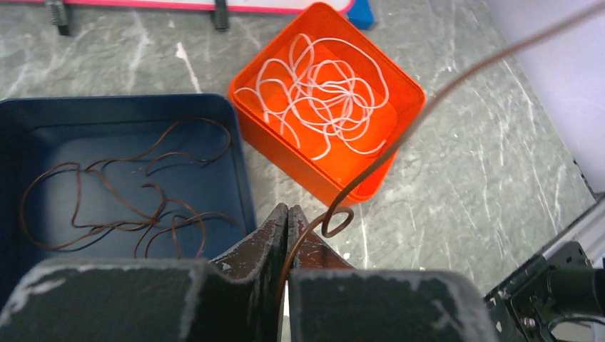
> Does the spot at pixel [561, 299] fall at a range of less than 9.9 inches from the camera? Answer yes or no.
no
> Compute the depth of the spot at pixel [496, 140] in camera coordinates. In inches, please.
19.7 inches
> What's the camera's distance to the spot at pixel [58, 121]? In inches, please.
10.6 inches
> what is distance between the spot at pixel [173, 238] and the spot at pixel [485, 222]
In inches, please.
16.4 inches
> Need to know if the spot at pixel [188, 120] is further from the camera than the spot at pixel [485, 222]. Answer yes or no.
no
